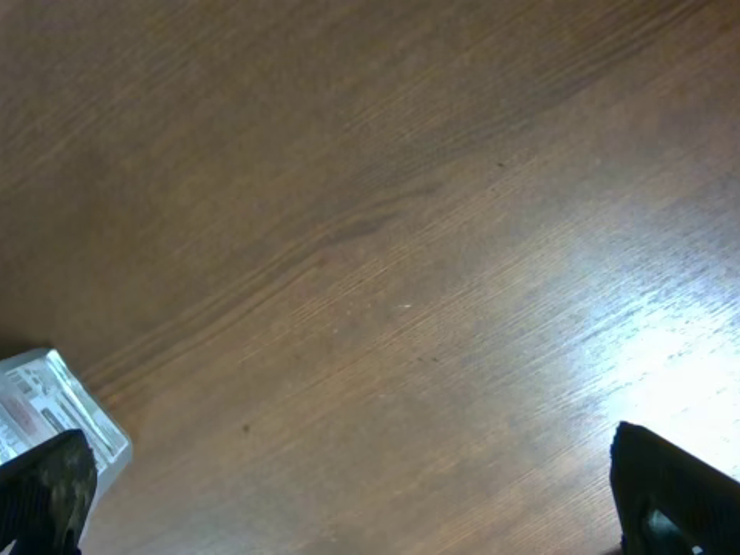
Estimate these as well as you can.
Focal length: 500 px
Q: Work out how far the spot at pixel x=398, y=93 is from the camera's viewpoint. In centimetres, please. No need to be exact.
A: 35 centimeters
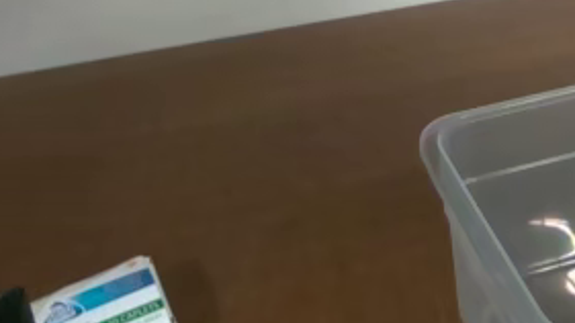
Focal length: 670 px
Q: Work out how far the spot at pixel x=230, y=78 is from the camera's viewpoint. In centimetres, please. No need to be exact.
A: 55 centimeters
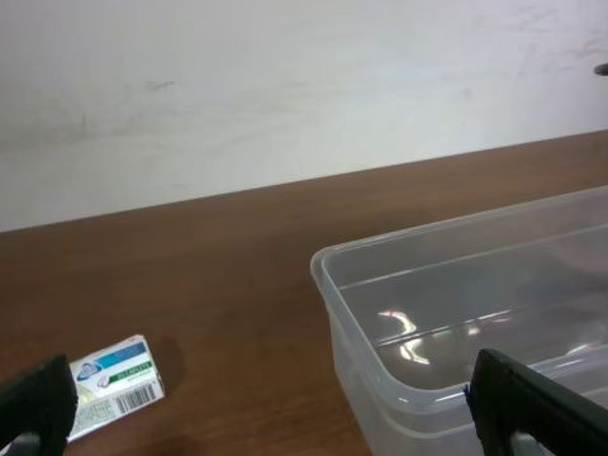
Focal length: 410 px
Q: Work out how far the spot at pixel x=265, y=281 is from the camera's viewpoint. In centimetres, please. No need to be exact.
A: 42 centimeters
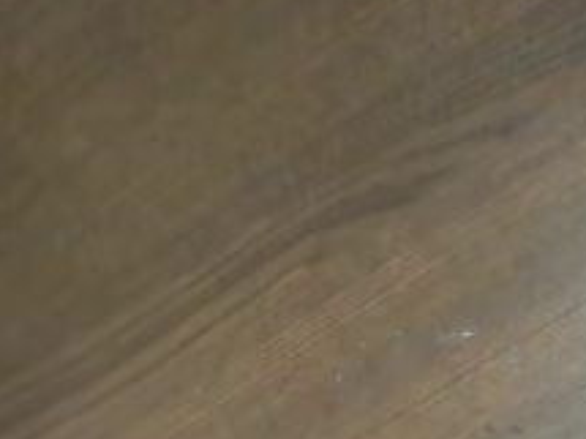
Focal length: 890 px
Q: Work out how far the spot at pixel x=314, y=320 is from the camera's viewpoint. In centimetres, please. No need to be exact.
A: 37 centimeters
